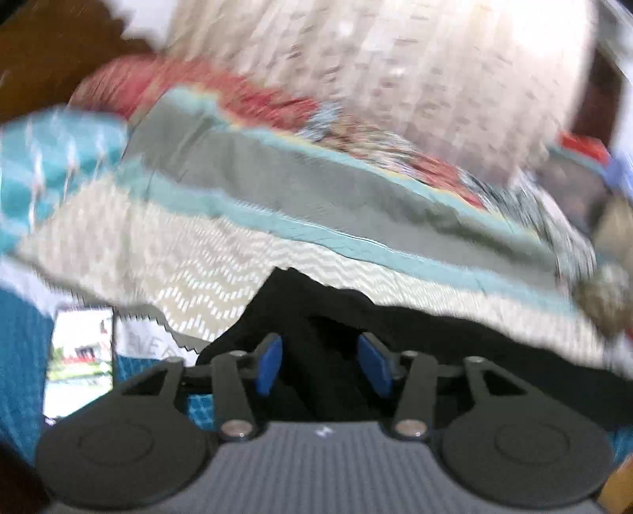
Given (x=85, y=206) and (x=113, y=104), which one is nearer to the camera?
(x=85, y=206)

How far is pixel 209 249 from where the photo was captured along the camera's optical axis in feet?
1.372

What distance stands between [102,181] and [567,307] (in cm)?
121.4

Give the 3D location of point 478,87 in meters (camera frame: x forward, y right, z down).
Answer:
(1.080, 0.744, -0.897)

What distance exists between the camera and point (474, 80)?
1.063 m

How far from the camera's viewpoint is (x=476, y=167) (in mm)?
1344

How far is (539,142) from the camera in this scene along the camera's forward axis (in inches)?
46.46

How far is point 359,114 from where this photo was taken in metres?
1.207

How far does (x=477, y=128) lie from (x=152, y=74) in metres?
1.417

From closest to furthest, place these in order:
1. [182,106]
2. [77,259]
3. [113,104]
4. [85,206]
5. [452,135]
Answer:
[77,259]
[85,206]
[113,104]
[182,106]
[452,135]

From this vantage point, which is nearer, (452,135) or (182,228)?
(182,228)

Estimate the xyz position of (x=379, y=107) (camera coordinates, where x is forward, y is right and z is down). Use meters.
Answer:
(1.190, 0.252, -0.755)

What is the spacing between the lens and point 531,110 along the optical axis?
42.88 inches

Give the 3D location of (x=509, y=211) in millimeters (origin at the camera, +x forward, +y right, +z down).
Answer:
(988, 730, -239)

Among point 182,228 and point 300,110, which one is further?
point 300,110

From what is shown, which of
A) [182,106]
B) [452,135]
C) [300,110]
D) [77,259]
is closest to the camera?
[77,259]

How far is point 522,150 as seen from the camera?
1.238 metres

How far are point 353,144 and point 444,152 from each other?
0.629m

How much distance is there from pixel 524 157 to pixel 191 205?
1626 mm

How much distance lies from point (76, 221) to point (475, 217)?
0.949m

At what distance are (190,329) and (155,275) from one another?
0.349ft

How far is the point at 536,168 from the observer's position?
1.241 m

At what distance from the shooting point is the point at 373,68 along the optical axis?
3.527ft
